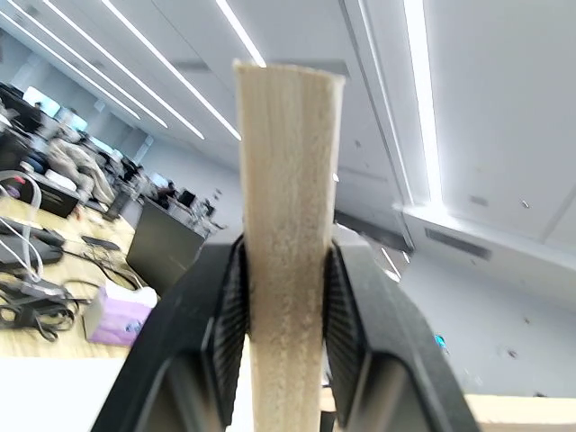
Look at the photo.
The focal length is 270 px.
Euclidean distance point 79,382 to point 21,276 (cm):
29
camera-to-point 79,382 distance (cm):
40
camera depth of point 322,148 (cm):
7
